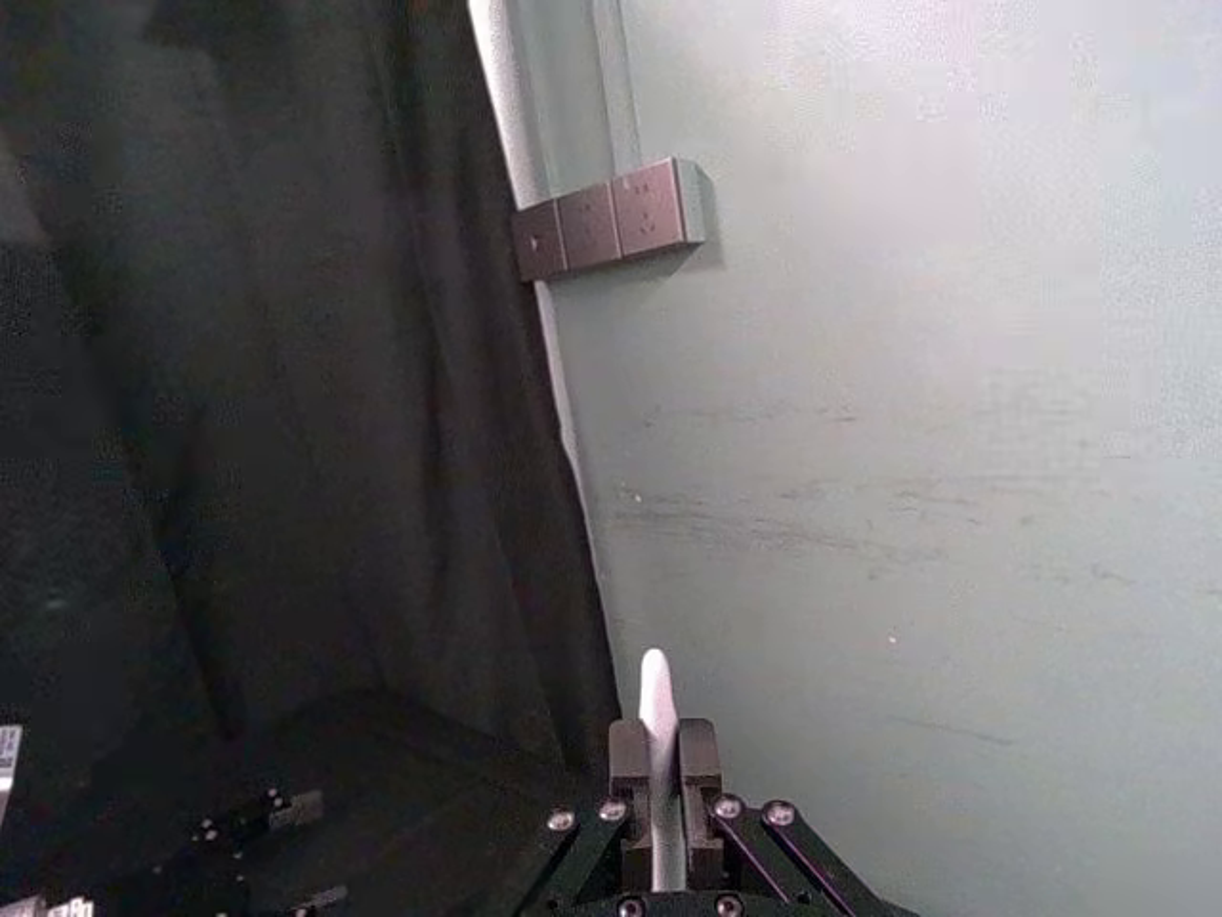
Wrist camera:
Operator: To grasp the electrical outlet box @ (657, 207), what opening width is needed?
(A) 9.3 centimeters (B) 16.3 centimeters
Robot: (A)
